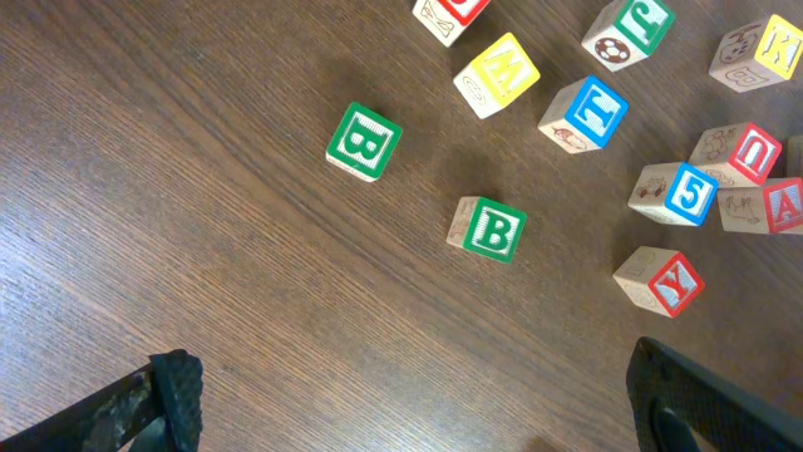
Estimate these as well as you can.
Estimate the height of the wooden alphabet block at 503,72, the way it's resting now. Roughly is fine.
approx. 3 cm
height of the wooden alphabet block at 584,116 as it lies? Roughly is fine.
approx. 3 cm
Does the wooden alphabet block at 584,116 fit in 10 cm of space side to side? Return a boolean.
true
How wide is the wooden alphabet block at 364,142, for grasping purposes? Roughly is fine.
approx. 3 cm
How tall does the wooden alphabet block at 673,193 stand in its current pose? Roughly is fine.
approx. 3 cm
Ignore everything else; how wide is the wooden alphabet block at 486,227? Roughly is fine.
approx. 4 cm
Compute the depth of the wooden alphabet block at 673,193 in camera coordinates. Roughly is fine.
approx. 24 cm
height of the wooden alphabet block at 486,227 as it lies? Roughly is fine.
approx. 3 cm
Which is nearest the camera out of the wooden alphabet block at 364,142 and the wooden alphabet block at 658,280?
the wooden alphabet block at 364,142
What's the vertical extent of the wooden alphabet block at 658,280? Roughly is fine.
approx. 3 cm
